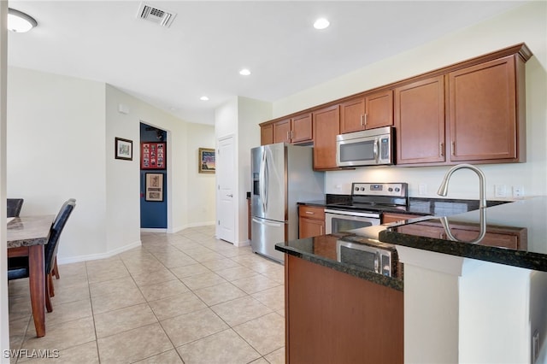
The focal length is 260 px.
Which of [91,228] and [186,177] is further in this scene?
[186,177]

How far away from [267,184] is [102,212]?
2564mm

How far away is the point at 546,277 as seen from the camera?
54.5 inches

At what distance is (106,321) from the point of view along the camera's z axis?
219cm

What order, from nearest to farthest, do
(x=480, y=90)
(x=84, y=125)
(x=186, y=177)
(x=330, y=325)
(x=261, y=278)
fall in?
(x=330, y=325), (x=480, y=90), (x=261, y=278), (x=84, y=125), (x=186, y=177)

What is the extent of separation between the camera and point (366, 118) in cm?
321

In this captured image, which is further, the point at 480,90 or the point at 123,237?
the point at 123,237

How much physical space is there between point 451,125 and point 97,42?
12.4ft

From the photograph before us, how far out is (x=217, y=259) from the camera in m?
3.91

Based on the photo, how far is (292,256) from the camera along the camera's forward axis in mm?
1206

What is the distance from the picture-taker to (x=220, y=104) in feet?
17.1

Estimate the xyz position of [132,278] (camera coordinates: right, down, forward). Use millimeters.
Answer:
(-1728, 1175, 3180)

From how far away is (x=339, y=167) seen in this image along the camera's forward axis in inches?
138

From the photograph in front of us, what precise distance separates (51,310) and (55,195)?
6.41ft

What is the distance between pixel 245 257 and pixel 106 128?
292cm

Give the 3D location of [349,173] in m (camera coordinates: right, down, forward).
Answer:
(1.10, -0.12, 3.74)

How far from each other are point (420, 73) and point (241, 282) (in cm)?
304

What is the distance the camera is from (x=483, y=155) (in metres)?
2.28

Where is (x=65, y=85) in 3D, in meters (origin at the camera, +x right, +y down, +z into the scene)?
(-3.00, -1.40, 3.75)

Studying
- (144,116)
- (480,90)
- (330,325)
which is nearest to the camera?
(330,325)

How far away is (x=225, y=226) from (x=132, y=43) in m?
3.33

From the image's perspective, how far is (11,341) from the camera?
74.5 inches
